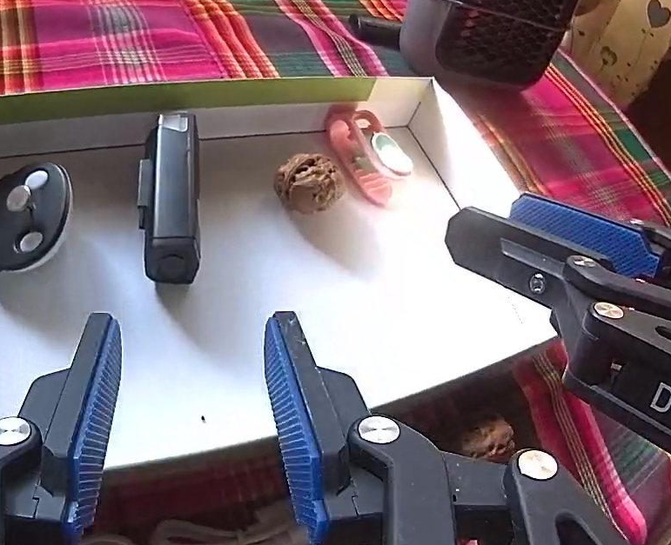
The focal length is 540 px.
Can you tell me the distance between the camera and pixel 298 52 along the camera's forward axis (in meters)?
0.30

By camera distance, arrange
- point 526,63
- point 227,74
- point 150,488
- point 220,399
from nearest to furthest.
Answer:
point 150,488
point 220,399
point 227,74
point 526,63

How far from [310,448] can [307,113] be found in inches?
7.71

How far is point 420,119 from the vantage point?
0.28 m

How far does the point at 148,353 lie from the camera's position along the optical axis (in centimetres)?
17.5

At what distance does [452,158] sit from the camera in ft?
0.87

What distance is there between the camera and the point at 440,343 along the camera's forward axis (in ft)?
0.72

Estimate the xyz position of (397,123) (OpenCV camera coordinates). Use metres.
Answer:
(0.036, -0.079, 0.283)

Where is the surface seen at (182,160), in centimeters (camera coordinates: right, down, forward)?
(-5.6, -4.1, 18.9)

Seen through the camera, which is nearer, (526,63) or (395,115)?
(395,115)

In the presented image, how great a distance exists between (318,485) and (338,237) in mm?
160

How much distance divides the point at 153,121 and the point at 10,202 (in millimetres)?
77

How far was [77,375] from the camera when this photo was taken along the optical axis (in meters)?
0.09

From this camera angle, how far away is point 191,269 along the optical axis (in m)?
0.18

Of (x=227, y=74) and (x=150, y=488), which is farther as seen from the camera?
(x=227, y=74)

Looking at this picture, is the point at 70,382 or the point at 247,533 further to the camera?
the point at 247,533

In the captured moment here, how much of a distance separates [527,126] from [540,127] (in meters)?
0.01

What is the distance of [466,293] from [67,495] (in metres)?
0.20

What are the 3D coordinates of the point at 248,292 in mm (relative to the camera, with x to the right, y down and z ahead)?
(-33, 8, 202)

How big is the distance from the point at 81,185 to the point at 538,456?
19.2 centimetres

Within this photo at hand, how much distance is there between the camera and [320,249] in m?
0.22

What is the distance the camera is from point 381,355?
0.21 meters

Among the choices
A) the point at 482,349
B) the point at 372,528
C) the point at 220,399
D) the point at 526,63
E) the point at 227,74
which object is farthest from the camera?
the point at 526,63
